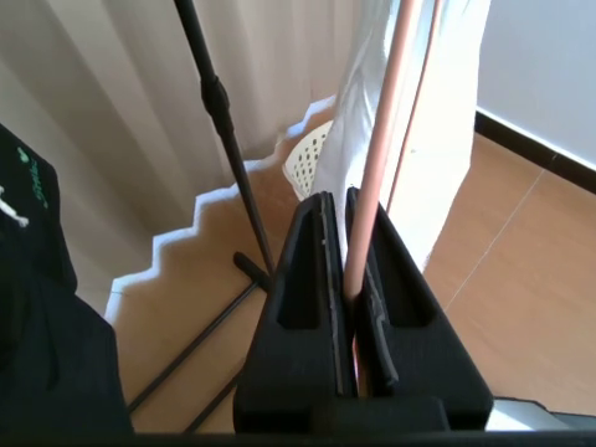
Operator: Point (92,201) — depth? Use inches. Number only.
Robot: 41.2
Operator: Is it more than 50 inches from the camera to point (83,87)?
Robot: No
Operator: Give me the direct distance from point (47,301) to point (92,201). Use inches. Number only.
Robot: 22.8
Operator: Which of point (584,86) and point (525,142) is at the front, depth-wise?
Robot: point (584,86)
Operator: From where this photo was taken, how far away is point (47,301)? Use inches. Number only.
Robot: 20.7
Operator: How far away does point (574,117) sit from the point where this was shot? Use inches. Number only.
Robot: 47.7
Operator: How far is point (555,204) from where the picture was taken? Use inches. Number only.
Robot: 52.6
